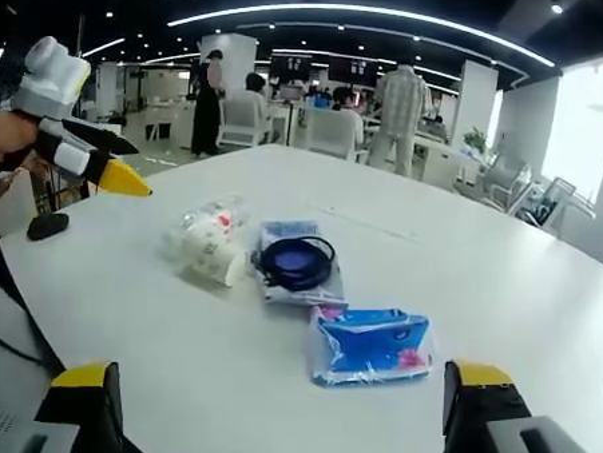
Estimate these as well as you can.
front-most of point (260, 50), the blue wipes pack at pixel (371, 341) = blue wipes pack at pixel (371, 341)
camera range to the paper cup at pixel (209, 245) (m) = 0.345
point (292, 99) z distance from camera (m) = 3.499
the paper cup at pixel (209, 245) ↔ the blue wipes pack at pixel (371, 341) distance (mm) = 226
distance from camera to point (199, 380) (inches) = 8.9
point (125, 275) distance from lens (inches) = 13.3
